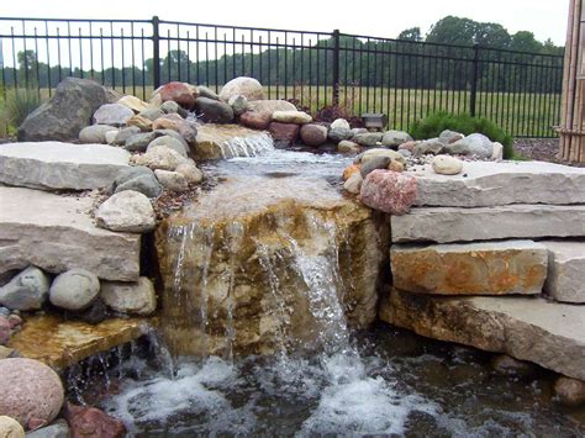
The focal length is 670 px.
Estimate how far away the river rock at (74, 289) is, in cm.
406.6
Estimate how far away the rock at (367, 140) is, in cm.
810.2
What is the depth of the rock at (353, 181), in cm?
513.7
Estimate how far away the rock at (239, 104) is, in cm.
846.1
